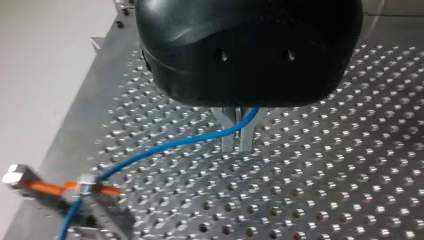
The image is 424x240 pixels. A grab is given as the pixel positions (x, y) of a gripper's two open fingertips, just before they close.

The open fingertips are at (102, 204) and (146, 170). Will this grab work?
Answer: Yes

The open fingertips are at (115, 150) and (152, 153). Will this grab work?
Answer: No

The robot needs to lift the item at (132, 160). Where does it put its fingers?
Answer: [[112, 157], [213, 139]]

